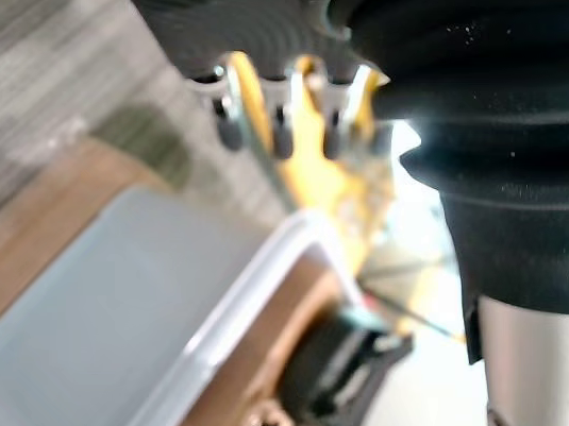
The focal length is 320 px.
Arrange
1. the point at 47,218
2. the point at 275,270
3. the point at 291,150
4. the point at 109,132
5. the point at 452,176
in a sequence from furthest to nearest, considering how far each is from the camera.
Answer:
the point at 109,132, the point at 47,218, the point at 275,270, the point at 291,150, the point at 452,176

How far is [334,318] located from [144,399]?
0.187m

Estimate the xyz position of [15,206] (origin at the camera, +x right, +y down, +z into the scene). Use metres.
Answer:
(-0.400, -0.009, 0.495)

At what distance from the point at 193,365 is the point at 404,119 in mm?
255

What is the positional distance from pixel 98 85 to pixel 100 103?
3.0 centimetres

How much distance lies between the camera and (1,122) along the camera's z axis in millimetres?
498

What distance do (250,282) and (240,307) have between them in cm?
2.3

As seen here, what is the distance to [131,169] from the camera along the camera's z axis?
0.481 metres

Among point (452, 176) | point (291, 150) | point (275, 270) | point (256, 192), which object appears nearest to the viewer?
point (452, 176)

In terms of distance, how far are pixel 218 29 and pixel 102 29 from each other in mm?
612

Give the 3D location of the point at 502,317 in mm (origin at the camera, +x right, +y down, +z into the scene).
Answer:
(54, 26, 77)

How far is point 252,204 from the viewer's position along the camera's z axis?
3.350 ft

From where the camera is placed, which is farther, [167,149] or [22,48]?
[167,149]

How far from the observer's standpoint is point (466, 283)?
0.272 feet

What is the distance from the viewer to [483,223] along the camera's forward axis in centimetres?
6.9

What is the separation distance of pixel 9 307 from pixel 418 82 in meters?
0.489

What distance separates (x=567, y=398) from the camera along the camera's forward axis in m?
0.078

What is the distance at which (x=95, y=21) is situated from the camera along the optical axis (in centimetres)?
54.6

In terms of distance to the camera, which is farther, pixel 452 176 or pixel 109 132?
pixel 109 132

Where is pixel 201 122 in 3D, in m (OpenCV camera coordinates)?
(-0.195, -0.214, 0.777)

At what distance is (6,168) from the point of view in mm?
520

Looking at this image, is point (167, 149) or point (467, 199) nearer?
point (467, 199)

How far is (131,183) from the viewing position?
1.511 feet
